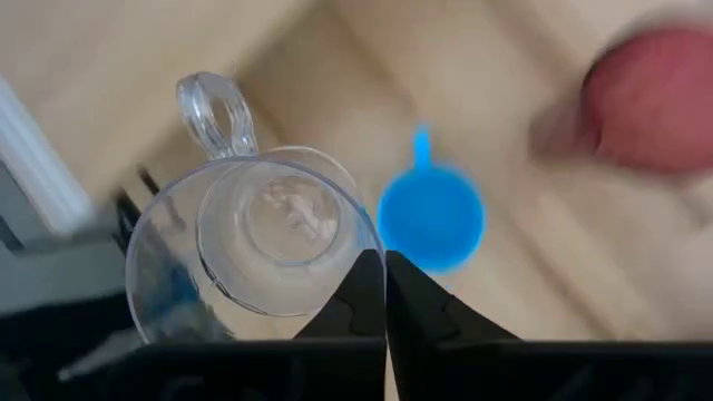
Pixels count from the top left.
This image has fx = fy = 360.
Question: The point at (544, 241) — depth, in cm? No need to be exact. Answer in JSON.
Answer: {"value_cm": 36}

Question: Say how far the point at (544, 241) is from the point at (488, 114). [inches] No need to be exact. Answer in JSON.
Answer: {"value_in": 5}

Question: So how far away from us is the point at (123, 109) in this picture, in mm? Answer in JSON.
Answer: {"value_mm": 265}

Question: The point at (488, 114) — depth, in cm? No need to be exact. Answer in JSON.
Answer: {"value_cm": 36}

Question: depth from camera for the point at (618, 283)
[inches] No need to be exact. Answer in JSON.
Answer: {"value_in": 14}

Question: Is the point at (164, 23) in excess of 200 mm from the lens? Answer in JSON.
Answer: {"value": true}

